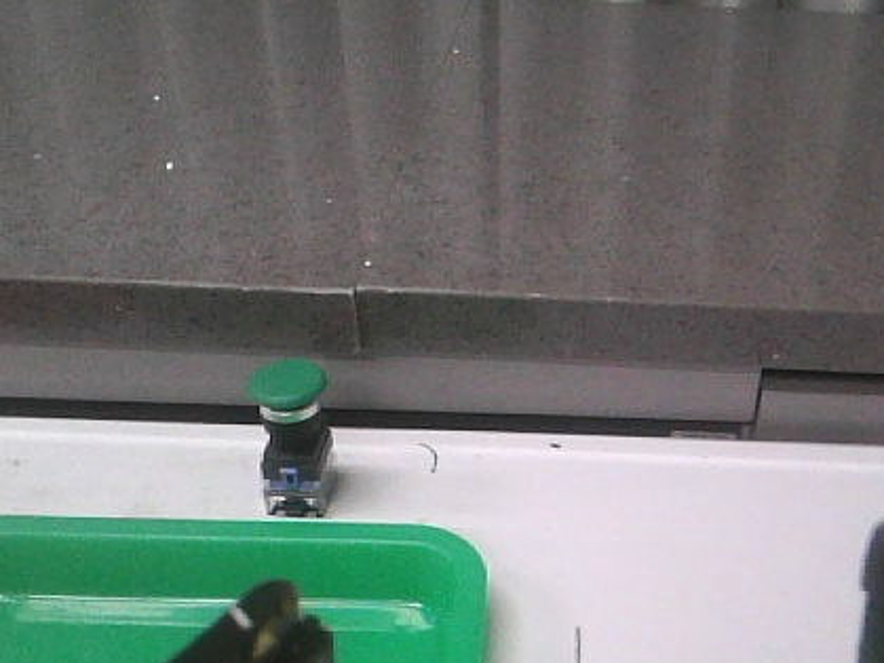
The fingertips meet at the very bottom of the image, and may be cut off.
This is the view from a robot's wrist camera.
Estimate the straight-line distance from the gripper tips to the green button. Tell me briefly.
The gap is 16.3 inches.
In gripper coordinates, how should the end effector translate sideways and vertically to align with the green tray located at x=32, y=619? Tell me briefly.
You'd move 9.7 inches left and 7.9 inches down.
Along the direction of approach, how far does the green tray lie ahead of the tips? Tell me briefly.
That'd be 11.8 inches.
